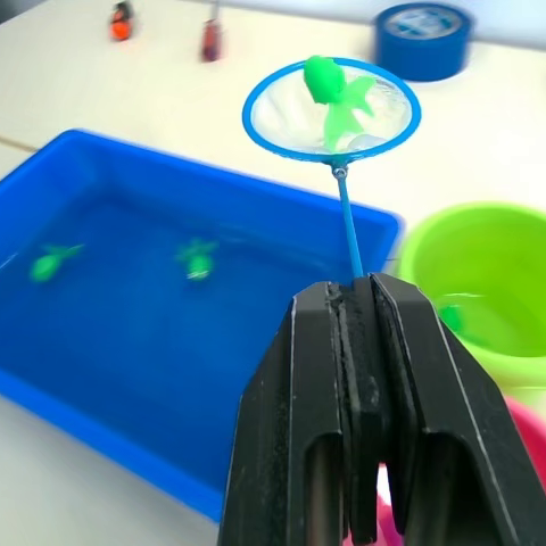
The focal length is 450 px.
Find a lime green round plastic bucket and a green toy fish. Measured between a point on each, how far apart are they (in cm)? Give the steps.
Lime green round plastic bucket: at (524, 295), depth: about 29.3 cm
Green toy fish: at (324, 79), depth: about 18.1 cm
Offset across the image: about 16.2 cm
Depth offset = 29.3 - 18.1 = 11.2 cm
Straight-line distance = sqrt(offset across the image^2 + depth offset^2) = sqrt(16.2^2 + 11.2^2) = 19.7 cm
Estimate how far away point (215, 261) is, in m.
0.345
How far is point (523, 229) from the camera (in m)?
0.275
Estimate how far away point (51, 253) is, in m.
0.363
